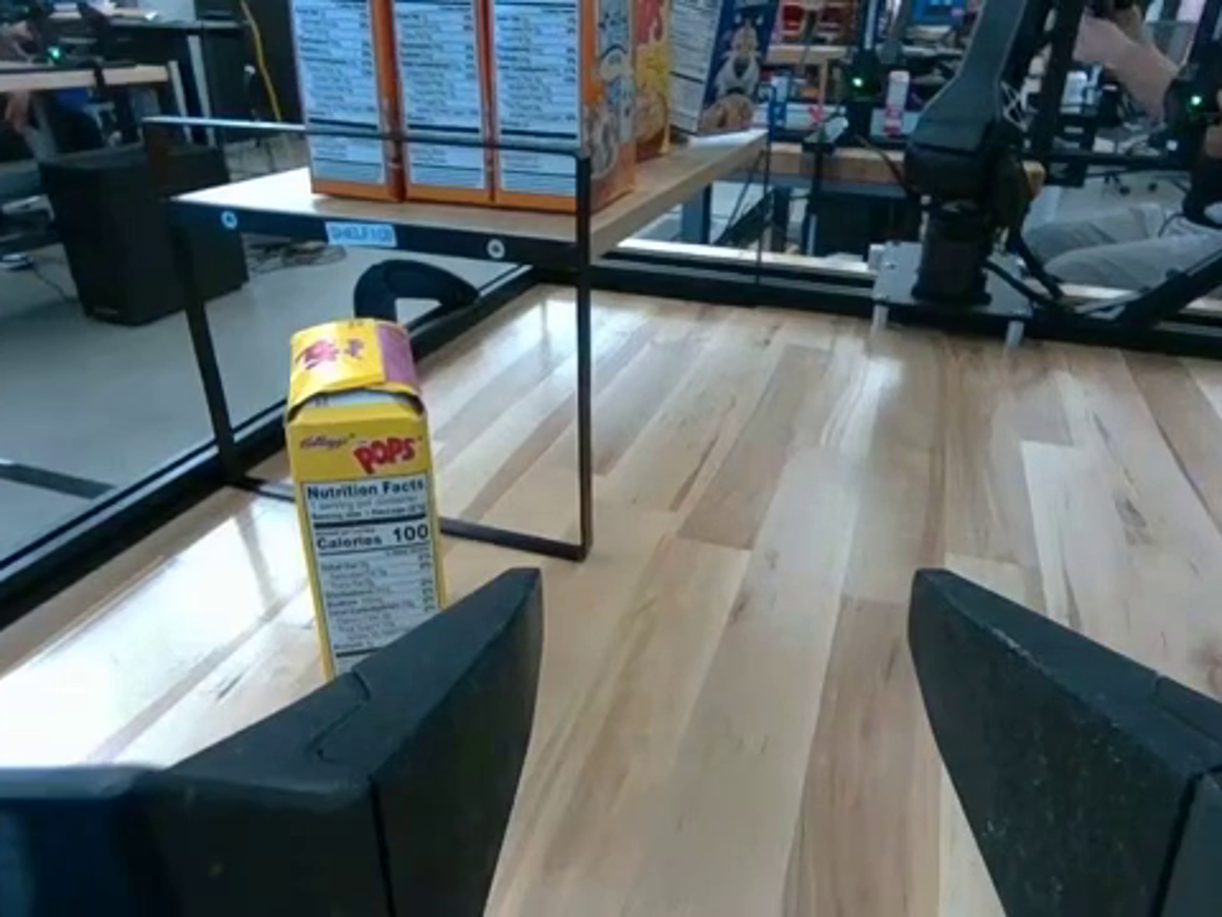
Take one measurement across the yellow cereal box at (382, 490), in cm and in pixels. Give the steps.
Actual size ≈ 3.9 cm
Endpoints: (299, 505), (432, 482)
Size in the image = √((432 − 299)² + (505 − 482)²) = 135 px
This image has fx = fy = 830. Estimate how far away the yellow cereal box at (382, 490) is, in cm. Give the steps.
Distance from the camera = focal length × actual size / size in the image = 830 × 3.9 / 135 = 24.0 cm
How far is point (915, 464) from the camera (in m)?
0.48
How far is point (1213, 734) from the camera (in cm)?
6.4
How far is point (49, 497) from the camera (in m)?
2.03
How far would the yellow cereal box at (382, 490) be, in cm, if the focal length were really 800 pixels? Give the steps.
Distance from the camera = focal length × actual size / size in the image = 800 × 3.9 / 135 = 23.1 cm
